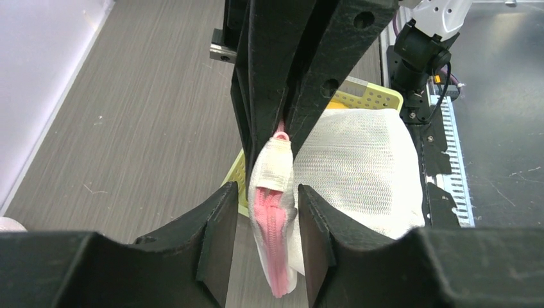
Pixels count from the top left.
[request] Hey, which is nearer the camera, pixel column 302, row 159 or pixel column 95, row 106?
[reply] pixel column 302, row 159
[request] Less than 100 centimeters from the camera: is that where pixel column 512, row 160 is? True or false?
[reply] True
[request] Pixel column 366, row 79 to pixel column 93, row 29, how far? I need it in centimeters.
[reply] 70.8
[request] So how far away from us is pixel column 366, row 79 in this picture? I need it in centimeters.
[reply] 59.0
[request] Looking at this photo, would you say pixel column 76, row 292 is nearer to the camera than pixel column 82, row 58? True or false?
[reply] True
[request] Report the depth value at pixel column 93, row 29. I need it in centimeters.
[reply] 72.4
